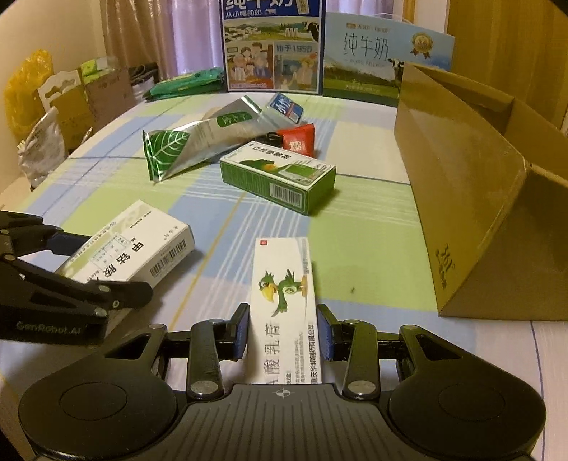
In this image, is the narrow white box at pixel [283, 302] over 170 millimetres away from the camera? Answer yes or no.
Answer: no
Identify whichever of the green packet at pixel [186, 84] and the silver pouch at pixel [197, 141] lies farther from the camera.
Answer: My answer is the green packet.
How far is the red packet at pixel [298, 139] from me, looking through this camera? No need to be exact.
Answer: Maybe 314 millimetres.
Would you say the open cardboard carton at pixel [474, 198] sits under 230 millimetres away from the camera? Answer yes or no.
Answer: yes
checking depth order, the spot at [340, 201] or the spot at [426, 346] nearer the camera?
Answer: The nearer one is the spot at [426, 346].
Pick the nearer of the spot at [285, 105] and the spot at [265, 373].
Answer: That would be the spot at [265, 373].
